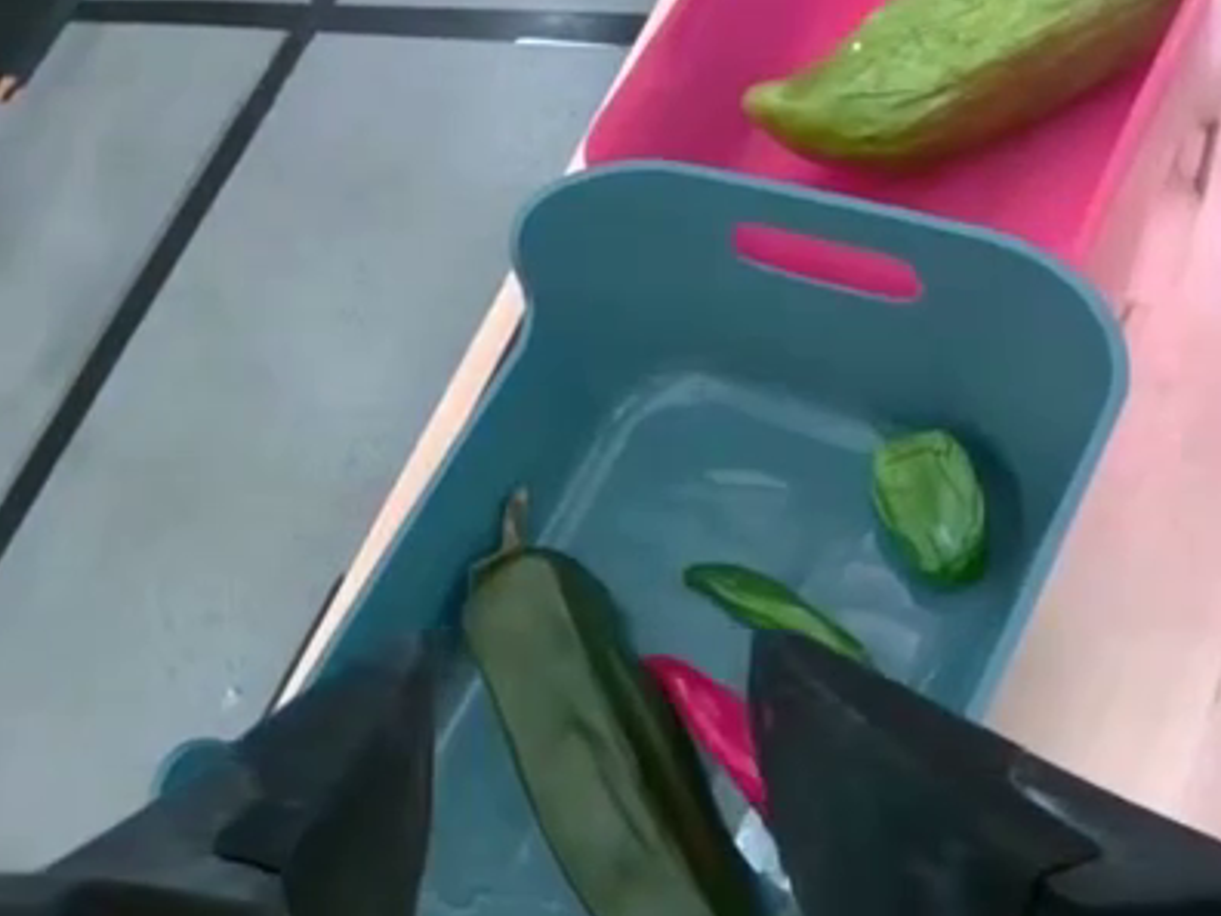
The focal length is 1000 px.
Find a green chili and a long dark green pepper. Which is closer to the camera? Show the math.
Green chili: pixel (775, 599), depth ≈ 25.8 cm
Long dark green pepper: pixel (615, 772), depth ≈ 23.1 cm
Compare the depths: 23.1 < 25.8
Closer to the camera: long dark green pepper
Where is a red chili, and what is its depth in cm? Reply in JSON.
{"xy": [713, 723], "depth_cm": 24.9}
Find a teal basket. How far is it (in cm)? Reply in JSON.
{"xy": [1046, 343], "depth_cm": 20.5}
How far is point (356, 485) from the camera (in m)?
1.374
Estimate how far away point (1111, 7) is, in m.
0.262
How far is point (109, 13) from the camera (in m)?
2.141
